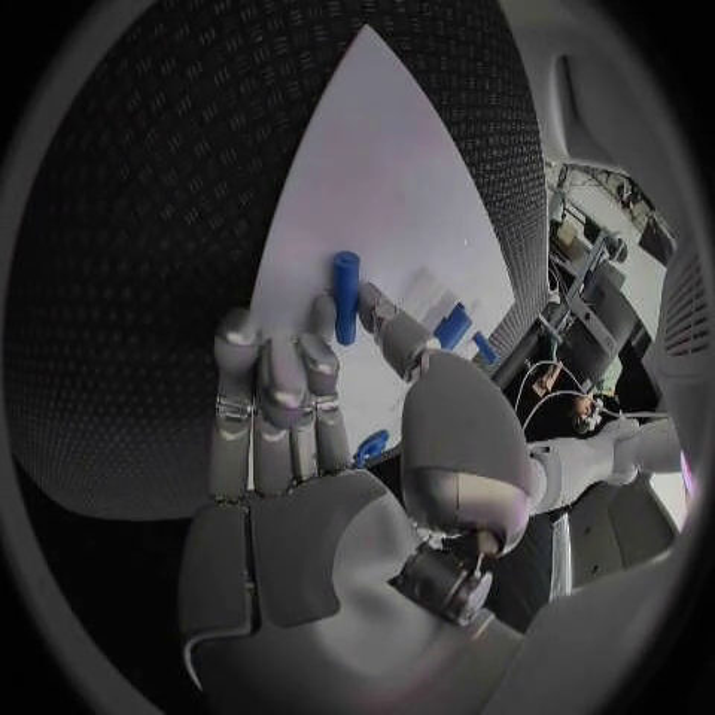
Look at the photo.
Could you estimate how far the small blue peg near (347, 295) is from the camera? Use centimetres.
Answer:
11.5 centimetres.
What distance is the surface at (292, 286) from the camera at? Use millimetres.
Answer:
106 millimetres.
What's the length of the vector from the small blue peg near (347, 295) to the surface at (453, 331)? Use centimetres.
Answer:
10.5 centimetres.
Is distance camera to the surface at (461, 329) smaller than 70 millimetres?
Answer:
No.
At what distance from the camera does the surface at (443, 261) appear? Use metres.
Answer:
0.146 metres.
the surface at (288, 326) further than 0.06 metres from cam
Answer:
Yes.
